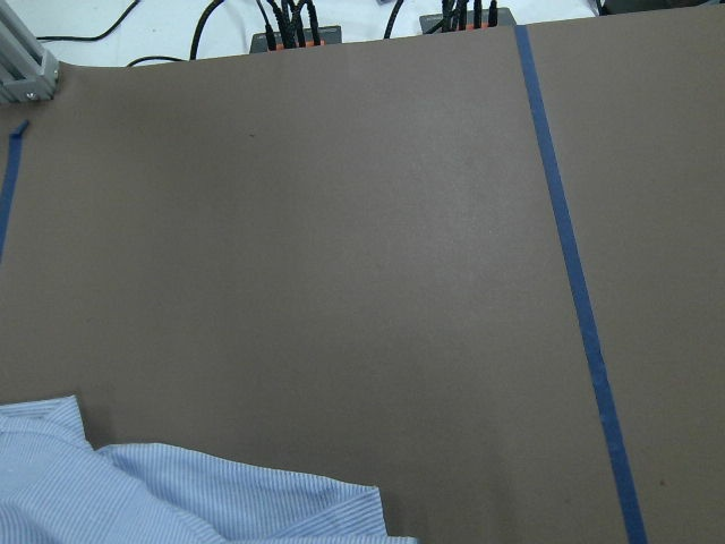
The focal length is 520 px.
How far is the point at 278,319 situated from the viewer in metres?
0.34

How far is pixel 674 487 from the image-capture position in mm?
295

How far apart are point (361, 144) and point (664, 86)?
9.09 inches

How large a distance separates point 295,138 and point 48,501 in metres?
0.29

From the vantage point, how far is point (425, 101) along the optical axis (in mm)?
399

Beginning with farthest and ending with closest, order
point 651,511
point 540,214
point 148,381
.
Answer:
point 540,214, point 148,381, point 651,511

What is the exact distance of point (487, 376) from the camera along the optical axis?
323 millimetres

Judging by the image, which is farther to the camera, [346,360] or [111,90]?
[111,90]

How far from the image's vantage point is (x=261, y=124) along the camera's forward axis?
1.315 feet

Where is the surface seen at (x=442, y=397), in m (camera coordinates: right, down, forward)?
(0.048, 0.078, 0.320)

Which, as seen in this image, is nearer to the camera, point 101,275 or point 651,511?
point 651,511

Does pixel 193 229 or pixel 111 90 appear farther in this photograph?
pixel 111 90

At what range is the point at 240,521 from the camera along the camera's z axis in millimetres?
298

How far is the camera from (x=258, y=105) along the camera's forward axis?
1.336 feet

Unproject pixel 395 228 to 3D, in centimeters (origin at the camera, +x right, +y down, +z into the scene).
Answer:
(2.2, -2.9, 36.3)

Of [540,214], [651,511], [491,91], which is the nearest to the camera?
[651,511]

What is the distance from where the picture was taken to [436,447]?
0.31m

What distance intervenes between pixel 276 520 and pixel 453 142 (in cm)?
27.7

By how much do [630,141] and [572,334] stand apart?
0.15m

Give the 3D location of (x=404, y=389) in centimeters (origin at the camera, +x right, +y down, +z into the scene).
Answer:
(2.5, 7.3, 32.3)

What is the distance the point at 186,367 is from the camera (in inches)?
13.27

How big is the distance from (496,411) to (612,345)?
8.5cm

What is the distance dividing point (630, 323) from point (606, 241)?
5.7 cm
